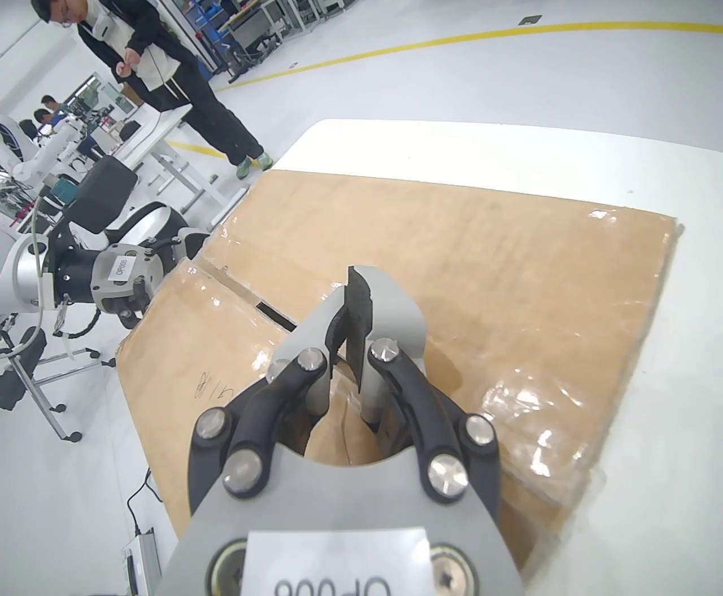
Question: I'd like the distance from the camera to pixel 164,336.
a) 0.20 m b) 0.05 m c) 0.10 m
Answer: a

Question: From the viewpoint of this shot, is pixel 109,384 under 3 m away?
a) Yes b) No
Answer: a

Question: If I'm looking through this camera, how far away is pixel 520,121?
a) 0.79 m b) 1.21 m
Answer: b

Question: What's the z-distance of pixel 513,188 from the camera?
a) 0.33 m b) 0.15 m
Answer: a

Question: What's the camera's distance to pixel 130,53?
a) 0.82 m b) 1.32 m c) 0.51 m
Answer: b

